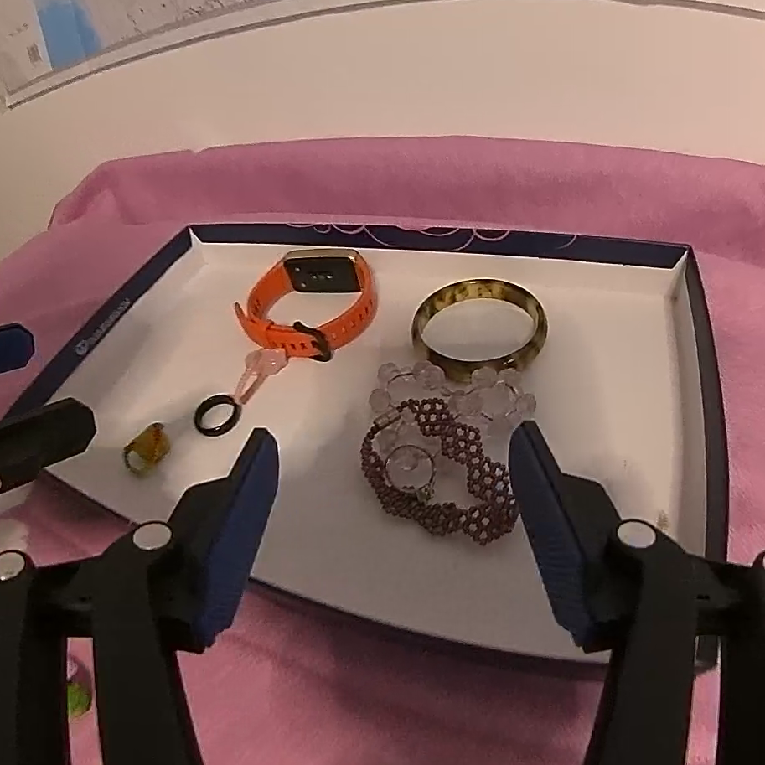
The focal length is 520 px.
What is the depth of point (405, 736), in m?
0.11
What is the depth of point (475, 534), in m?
0.16
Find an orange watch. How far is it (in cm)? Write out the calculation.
Location: (306, 270)
Opposite edges: (264, 347), (362, 258)
Apparent size = sqrt((362 - 264)**2 + (347 - 258)**2) = 132 px
Real size ~ 6.8 cm
Distance from the camera = focal length * real size / apparent size = 520 * 6.8 / 132 = 26.8 cm
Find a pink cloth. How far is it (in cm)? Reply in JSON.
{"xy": [404, 708], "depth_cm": 11.9}
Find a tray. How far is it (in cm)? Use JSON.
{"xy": [622, 379], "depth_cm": 20.1}
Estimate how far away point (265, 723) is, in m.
0.12
